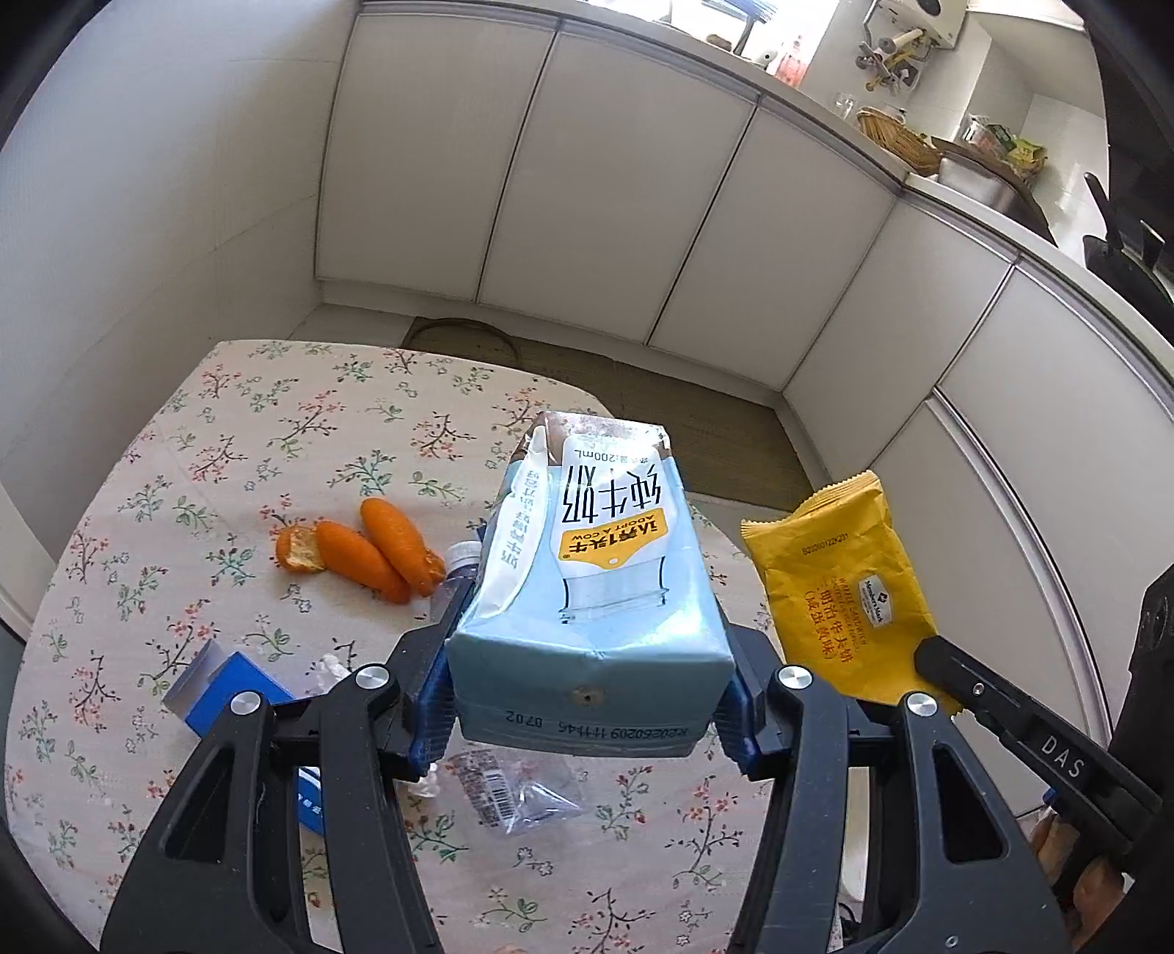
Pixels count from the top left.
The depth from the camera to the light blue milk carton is seven centimetres.
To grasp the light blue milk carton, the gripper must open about five centimetres.
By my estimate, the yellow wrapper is seventeen centimetres from the camera.
